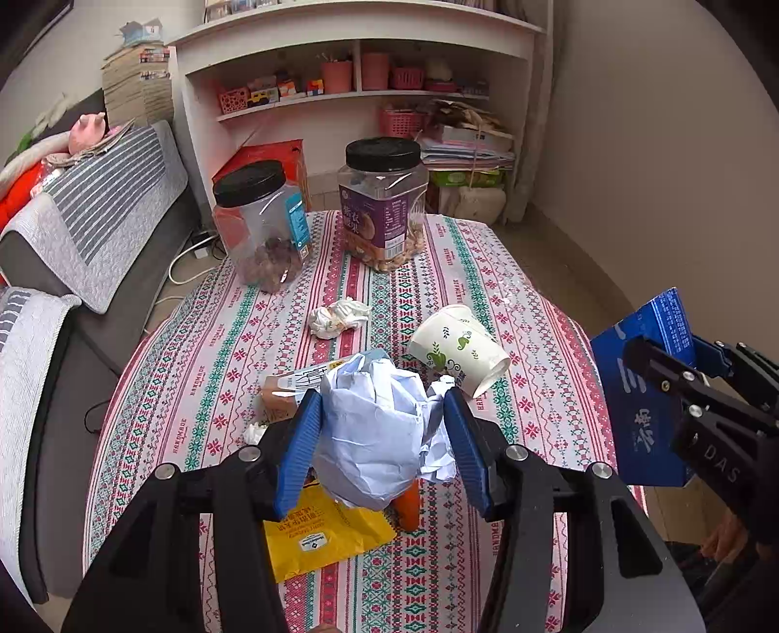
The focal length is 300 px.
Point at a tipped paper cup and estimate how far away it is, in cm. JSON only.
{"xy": [458, 347], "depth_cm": 26.9}
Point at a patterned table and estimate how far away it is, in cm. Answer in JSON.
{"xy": [511, 272], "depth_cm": 40.0}
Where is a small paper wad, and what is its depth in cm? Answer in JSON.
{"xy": [338, 317], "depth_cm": 32.4}
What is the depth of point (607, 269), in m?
0.689
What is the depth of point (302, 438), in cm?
8.6
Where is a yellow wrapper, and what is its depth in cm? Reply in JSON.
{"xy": [322, 535], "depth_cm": 19.3}
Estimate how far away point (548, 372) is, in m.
0.300
